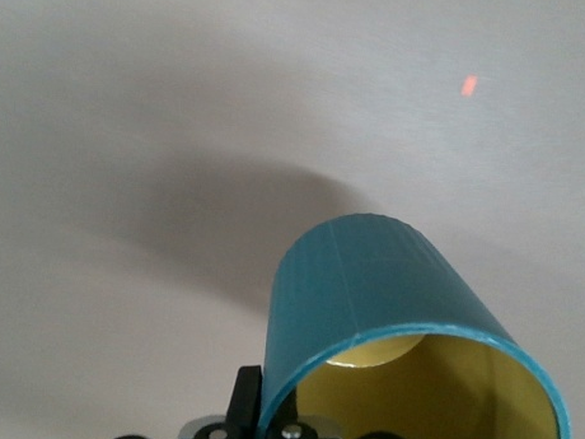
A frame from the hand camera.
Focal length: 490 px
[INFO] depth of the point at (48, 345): 11.8 inches
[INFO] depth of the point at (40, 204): 11.0 inches
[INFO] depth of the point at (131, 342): 11.8 inches
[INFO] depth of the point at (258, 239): 11.1 inches
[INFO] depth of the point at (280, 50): 10.1 inches
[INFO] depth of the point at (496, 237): 11.1 inches
